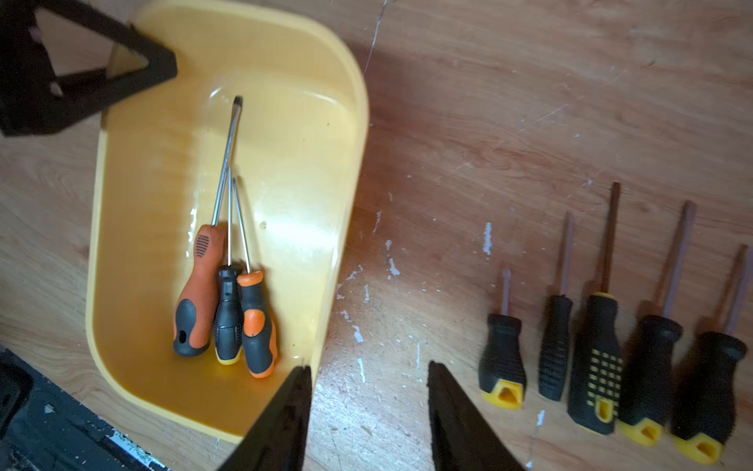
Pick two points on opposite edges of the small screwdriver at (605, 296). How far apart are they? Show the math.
Actual size ≈ 19.2 cm
Endpoints: (590, 429), (618, 182)
Size in the image = √((618 − 590)² + (429 − 182)²) = 249 px
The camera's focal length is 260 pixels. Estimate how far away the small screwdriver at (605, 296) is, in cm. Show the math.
Distance = focal length × actual size / size in the image = 260 × 19.2 / 249 = 20.0 cm
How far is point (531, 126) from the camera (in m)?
0.257
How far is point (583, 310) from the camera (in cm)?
22.4
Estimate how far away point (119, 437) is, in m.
0.248
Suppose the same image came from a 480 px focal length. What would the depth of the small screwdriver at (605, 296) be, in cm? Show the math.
Distance = focal length × actual size / size in the image = 480 × 19.2 / 249 = 37.0 cm
